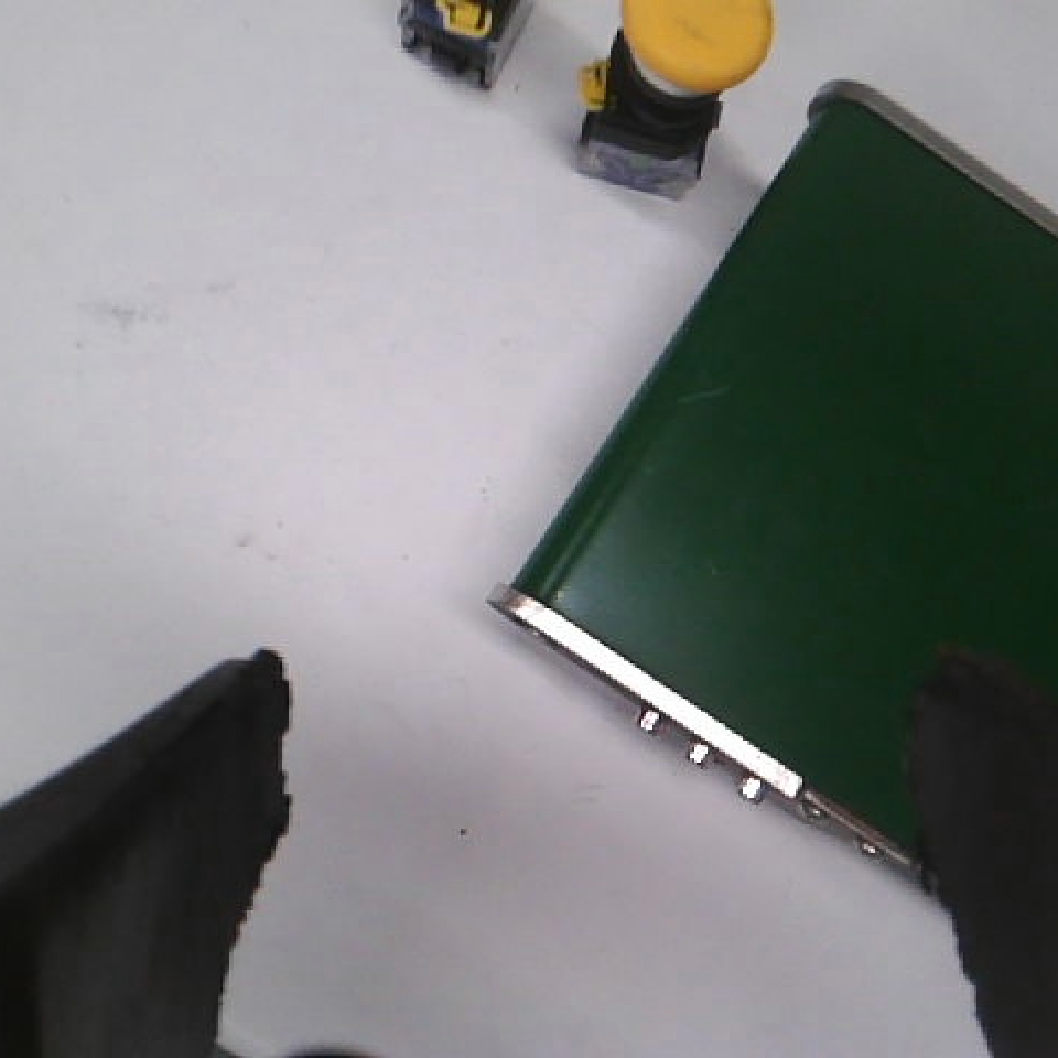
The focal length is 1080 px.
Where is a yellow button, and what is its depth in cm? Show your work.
Position in the image: (702, 45)
Endpoints: (631, 47), (768, 47)
Apparent size = 768 - 631 = 137 px
True size ~ 3.4 cm
Depth = focal length * true size / apparent size = 1080 * 3.4 / 137 = 26.8 cm
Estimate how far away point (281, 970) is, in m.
0.283
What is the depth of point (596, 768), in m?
0.307
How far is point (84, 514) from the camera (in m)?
0.292
